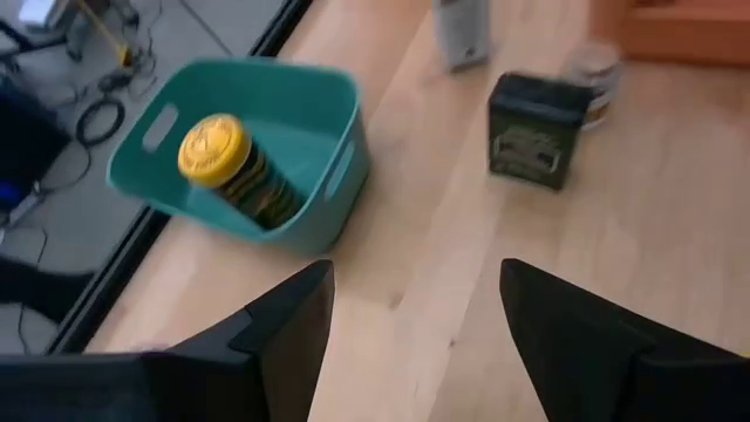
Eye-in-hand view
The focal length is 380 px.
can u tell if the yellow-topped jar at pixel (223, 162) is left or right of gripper Left!
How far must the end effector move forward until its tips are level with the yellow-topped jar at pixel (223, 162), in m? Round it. Looks like 0.14 metres.
